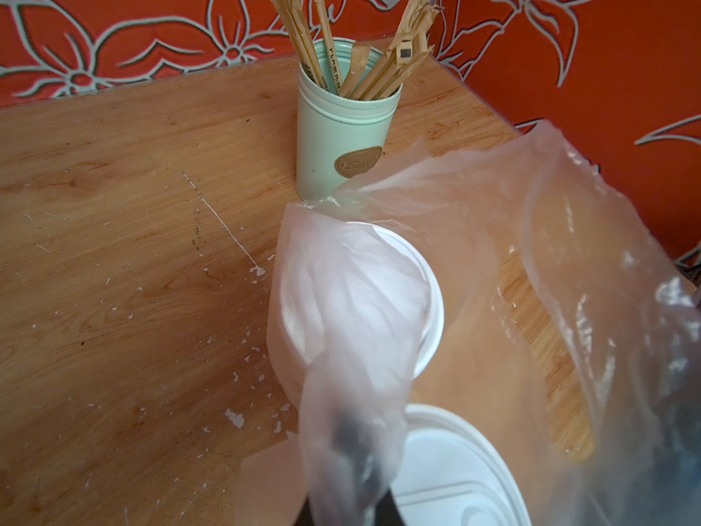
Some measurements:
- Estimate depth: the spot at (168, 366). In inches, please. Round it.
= 11
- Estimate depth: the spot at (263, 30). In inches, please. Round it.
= 19
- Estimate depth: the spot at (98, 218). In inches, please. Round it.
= 13
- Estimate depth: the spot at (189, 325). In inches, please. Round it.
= 12
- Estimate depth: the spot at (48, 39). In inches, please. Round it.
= 14
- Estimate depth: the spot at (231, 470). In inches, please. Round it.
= 10
